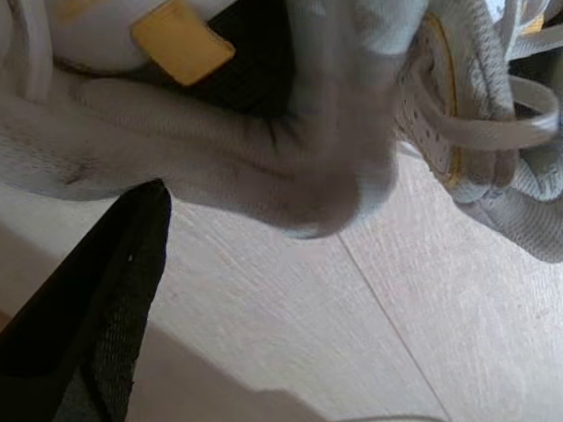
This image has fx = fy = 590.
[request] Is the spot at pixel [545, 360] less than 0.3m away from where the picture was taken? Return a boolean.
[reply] false
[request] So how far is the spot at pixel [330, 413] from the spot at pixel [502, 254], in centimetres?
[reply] 18.7cm
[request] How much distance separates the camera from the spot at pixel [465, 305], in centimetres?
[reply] 41.1cm
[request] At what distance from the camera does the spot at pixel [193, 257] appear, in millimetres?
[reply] 321mm
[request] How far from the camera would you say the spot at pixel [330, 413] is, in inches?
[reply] 18.2in
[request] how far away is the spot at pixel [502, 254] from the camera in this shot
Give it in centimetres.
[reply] 38.2cm
